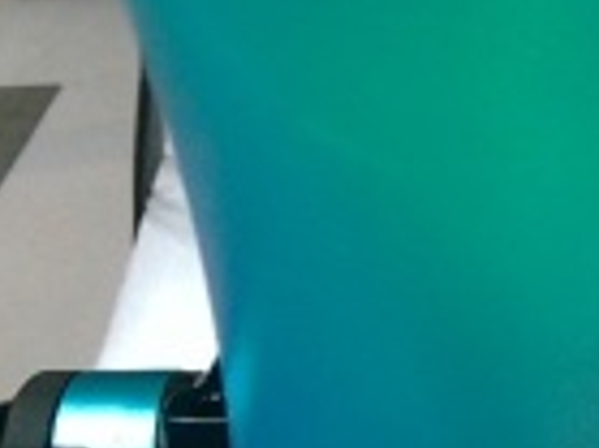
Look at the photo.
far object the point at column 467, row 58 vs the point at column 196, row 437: point at column 196, row 437
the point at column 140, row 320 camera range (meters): 0.313
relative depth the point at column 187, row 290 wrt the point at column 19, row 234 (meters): -1.291
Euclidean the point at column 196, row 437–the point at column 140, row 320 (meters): 0.231
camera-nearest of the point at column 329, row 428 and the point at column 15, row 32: point at column 329, row 428
